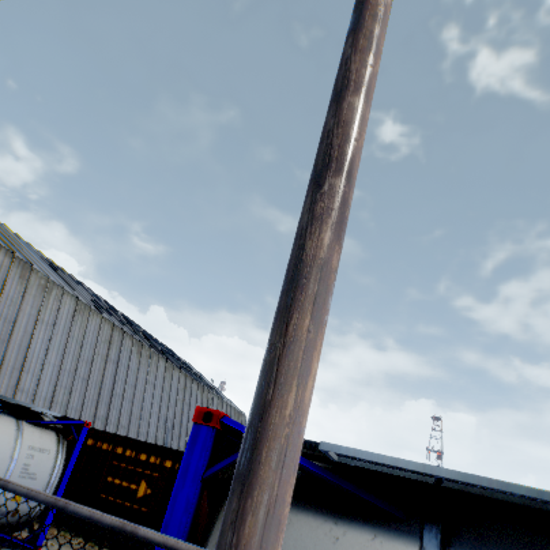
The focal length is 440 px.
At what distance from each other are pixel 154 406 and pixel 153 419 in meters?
1.17

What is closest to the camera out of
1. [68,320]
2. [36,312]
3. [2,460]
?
[2,460]

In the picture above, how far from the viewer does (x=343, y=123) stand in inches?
83.3

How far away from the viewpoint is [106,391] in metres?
31.6

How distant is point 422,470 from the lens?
2.97m

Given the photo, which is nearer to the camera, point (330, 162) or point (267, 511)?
point (267, 511)

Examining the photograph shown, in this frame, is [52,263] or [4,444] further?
[52,263]

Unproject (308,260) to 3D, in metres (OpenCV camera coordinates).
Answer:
(0.13, -0.05, 1.78)

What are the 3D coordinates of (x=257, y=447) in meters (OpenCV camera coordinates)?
(-0.06, 0.59, 1.45)

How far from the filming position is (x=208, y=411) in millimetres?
3417

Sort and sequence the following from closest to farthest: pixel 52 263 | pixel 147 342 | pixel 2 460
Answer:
pixel 2 460
pixel 52 263
pixel 147 342

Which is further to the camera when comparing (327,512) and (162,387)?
(162,387)

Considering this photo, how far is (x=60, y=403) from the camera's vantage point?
27039mm

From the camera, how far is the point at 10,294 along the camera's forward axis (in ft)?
80.7

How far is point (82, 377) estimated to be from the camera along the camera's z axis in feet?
96.3

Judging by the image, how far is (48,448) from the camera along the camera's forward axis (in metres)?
9.91

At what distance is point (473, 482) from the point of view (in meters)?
2.86

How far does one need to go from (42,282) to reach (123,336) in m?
9.00

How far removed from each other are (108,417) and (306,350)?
3377 cm

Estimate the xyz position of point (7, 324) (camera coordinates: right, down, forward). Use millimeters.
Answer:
(-15252, 2893, 24095)

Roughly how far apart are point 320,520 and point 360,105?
2.73 m

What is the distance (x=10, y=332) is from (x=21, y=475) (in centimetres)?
1788

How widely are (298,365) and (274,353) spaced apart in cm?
10
